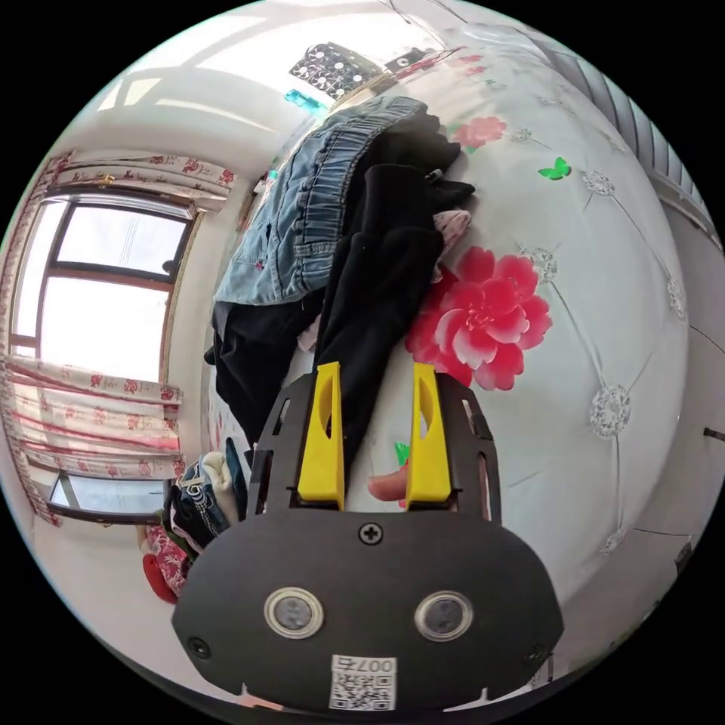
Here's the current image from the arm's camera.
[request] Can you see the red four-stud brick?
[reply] nope
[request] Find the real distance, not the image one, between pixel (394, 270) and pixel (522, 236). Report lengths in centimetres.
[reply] 18 centimetres
